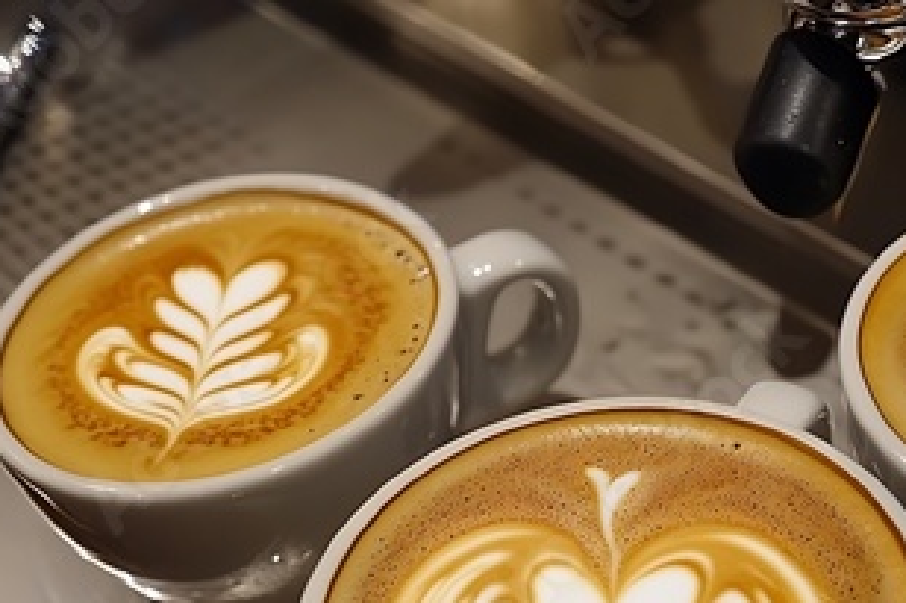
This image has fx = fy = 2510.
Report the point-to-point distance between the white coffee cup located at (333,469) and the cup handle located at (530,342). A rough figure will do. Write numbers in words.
Eight centimetres.
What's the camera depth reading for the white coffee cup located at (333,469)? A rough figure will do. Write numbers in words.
Forty-six centimetres.
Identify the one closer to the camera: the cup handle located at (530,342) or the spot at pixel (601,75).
The cup handle located at (530,342).
